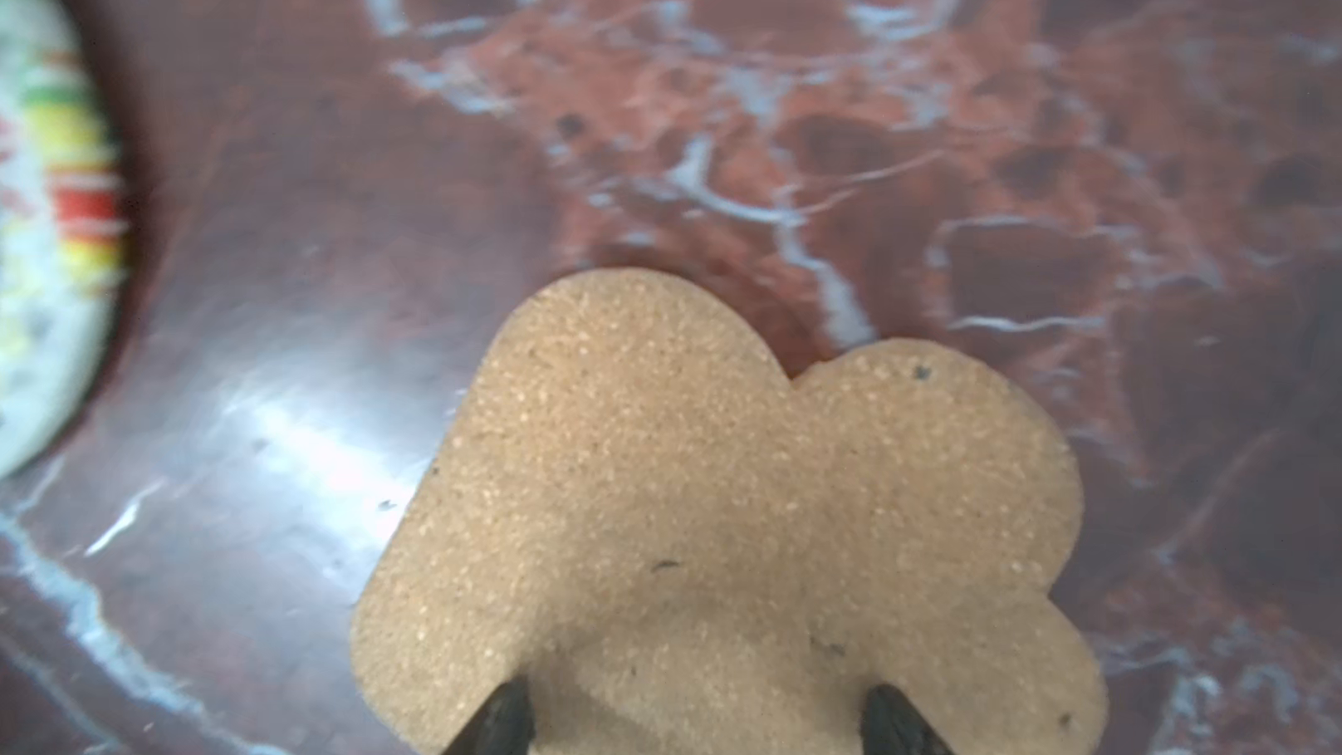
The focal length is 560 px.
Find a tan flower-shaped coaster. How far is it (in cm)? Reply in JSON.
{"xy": [729, 559], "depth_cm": 8.9}
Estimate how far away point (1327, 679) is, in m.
0.103
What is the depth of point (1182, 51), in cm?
7.6
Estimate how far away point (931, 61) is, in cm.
7.7
